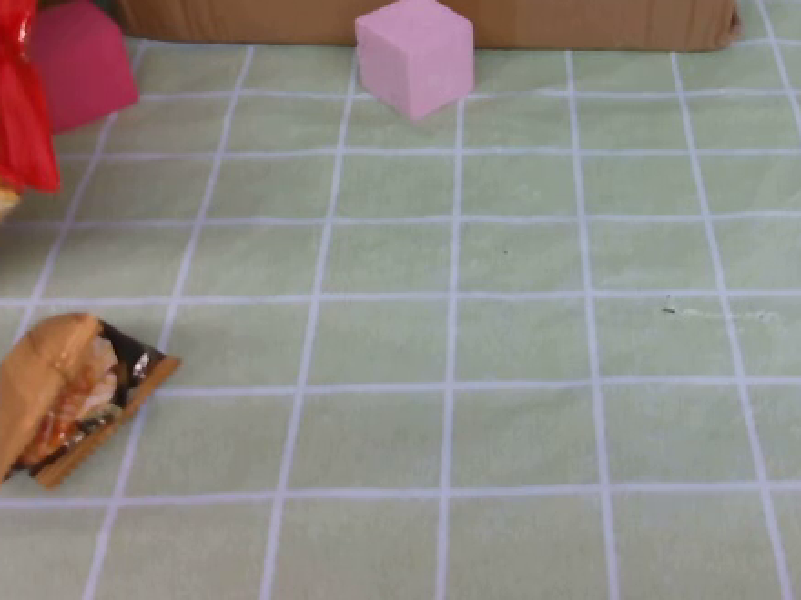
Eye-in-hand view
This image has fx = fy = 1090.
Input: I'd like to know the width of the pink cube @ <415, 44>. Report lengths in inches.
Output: 1.9 inches.
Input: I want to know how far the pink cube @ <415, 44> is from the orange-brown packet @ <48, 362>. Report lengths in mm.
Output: 170 millimeters.
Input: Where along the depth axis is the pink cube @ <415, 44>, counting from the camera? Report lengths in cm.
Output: 40.7 centimeters.
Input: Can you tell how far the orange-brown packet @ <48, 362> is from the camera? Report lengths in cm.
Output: 30.3 centimeters.
